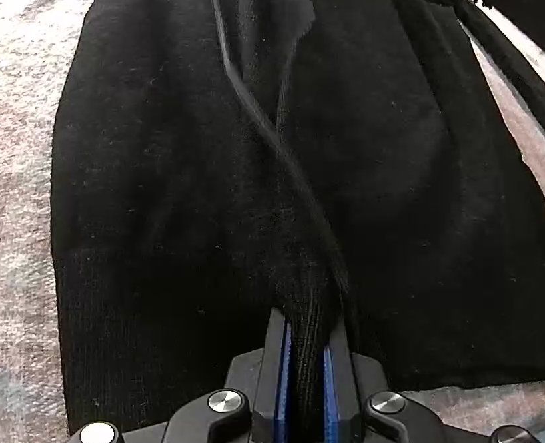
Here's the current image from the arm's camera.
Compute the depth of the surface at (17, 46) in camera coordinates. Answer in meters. Somewhere near 0.175 m.
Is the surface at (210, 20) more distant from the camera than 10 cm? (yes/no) Yes.
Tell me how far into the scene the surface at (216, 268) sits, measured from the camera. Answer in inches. Maybe 5.3 in.
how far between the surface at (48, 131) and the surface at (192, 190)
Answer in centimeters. About 7.6 cm apart.
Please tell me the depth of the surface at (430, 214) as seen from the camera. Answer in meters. Looks like 0.170 m.
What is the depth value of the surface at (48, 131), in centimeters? Somewhere near 15.9 cm.
